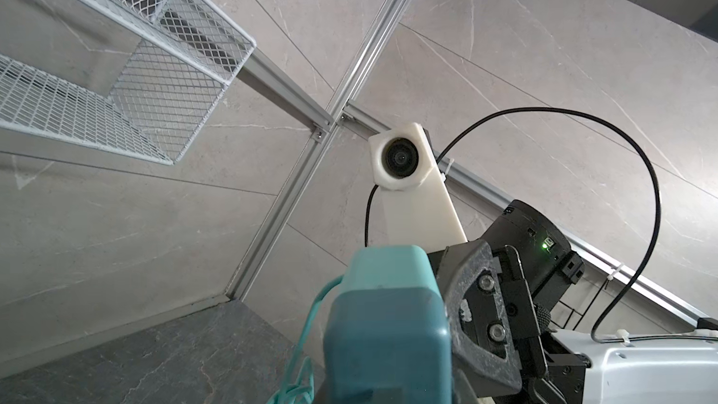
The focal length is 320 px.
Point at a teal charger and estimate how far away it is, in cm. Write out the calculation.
Pixel: (387, 335)
Opposite edges: (326, 370), (451, 365)
Apparent size = √((451 - 326)² + (370 - 365)²) = 125 px
Physical size ≈ 2.6 cm
Distance = focal length · physical size / apparent size = 320 · 2.6 / 125 = 6.7 cm
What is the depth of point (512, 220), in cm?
25.0
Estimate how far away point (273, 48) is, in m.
0.49
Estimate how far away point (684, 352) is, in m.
0.28
